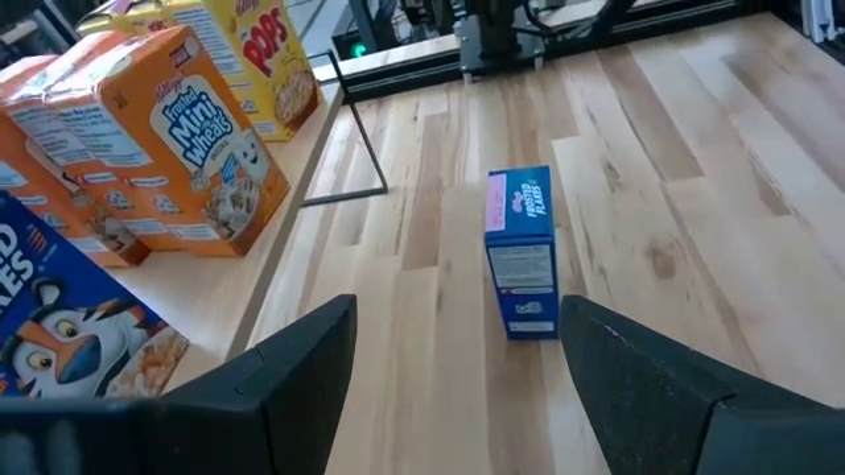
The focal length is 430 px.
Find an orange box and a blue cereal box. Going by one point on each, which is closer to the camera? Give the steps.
Orange box: pixel (192, 160), depth ≈ 23.7 cm
Blue cereal box: pixel (89, 347), depth ≈ 18.5 cm
Depths: 18.5 < 23.7
Closer to the camera: blue cereal box
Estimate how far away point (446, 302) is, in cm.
39.2
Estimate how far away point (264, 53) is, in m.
0.33
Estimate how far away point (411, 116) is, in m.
0.64
